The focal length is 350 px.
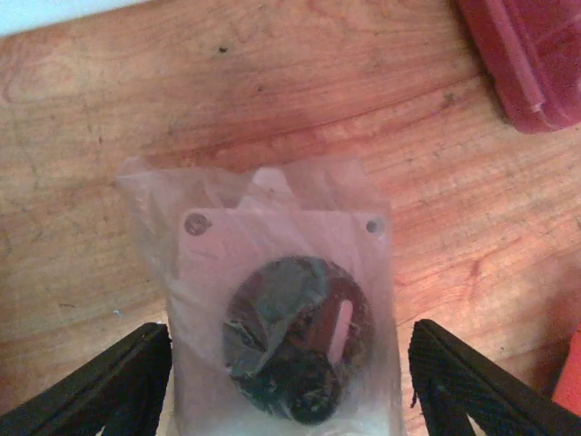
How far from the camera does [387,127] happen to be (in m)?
0.143

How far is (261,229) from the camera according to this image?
0.275 ft

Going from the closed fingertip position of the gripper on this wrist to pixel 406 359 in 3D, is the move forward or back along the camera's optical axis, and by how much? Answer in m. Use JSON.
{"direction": "forward", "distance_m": 0.040}

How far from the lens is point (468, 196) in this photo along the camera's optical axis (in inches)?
5.73

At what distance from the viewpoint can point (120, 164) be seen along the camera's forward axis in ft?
0.415

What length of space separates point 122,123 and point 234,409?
0.104 m

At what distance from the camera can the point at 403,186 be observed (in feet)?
0.465

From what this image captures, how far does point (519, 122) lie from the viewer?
0.460 ft

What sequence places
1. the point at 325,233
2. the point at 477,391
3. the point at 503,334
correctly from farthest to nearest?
the point at 503,334
the point at 325,233
the point at 477,391

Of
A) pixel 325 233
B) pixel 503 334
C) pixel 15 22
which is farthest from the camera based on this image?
pixel 503 334

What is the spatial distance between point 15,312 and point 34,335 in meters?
0.010

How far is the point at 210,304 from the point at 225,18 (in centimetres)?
11.2

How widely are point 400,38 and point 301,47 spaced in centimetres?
4.3

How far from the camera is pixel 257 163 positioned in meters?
0.134

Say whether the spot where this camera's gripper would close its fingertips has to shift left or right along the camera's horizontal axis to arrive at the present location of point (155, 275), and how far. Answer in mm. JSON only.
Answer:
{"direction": "left", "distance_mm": 48}

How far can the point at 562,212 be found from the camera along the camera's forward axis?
0.497 ft

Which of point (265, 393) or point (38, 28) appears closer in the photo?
point (265, 393)

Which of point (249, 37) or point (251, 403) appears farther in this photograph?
point (249, 37)

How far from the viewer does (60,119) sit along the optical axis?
0.125 m

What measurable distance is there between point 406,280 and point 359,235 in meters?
0.062

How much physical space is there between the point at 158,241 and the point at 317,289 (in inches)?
2.69

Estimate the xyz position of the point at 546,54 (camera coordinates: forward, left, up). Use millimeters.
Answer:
(120, -89, 56)

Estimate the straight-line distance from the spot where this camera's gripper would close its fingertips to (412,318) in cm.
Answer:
6.4

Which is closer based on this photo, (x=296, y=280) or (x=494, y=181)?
(x=296, y=280)

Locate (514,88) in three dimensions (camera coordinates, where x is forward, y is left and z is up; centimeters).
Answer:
(13.4, -8.7, 4.9)

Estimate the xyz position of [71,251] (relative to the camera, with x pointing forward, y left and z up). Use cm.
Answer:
(12.2, 7.5, -1.2)

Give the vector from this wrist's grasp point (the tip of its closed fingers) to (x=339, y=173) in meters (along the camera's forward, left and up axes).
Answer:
(0.042, -0.019, 0.049)
